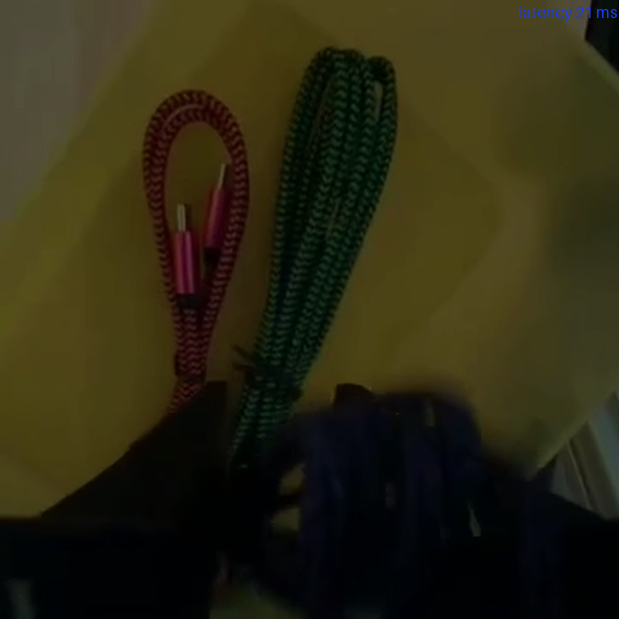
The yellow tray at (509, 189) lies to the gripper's right.
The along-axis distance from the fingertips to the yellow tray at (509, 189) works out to 98 mm.
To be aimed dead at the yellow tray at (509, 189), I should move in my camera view up.
